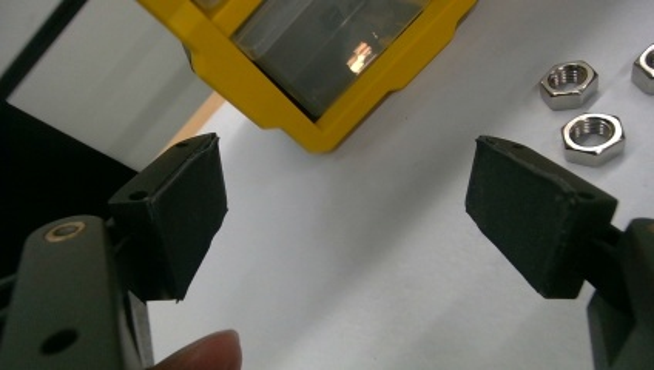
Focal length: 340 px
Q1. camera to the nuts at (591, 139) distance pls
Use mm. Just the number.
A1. 153

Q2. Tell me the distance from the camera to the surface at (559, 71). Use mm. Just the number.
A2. 166

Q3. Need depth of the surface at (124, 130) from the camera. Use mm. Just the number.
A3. 1515

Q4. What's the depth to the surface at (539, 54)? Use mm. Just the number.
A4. 189

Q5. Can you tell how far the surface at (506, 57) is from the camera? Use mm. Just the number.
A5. 200

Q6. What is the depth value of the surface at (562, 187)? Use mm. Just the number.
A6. 73

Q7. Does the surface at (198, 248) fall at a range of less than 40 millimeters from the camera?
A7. no

